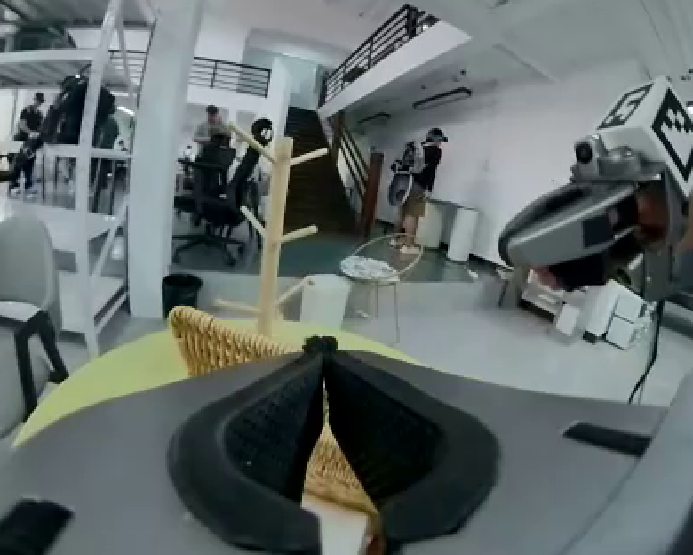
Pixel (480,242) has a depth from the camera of 3.4 metres.
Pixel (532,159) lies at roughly 2.6 metres from the camera.
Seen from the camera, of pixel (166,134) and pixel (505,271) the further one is pixel (505,271).
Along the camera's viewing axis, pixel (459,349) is 2.0 metres out.
